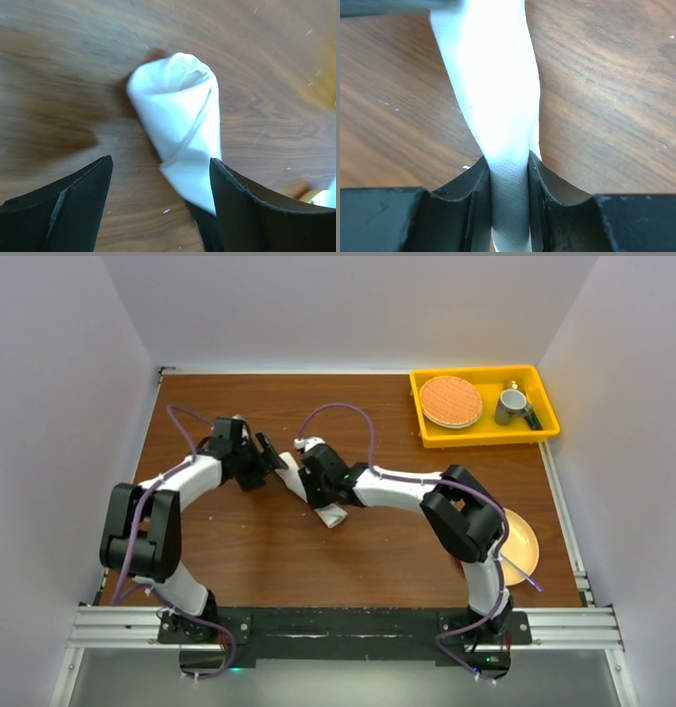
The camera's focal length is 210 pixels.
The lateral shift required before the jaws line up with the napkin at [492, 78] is 0.4 inches left.
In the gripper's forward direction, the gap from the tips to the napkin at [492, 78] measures 0.4 inches.
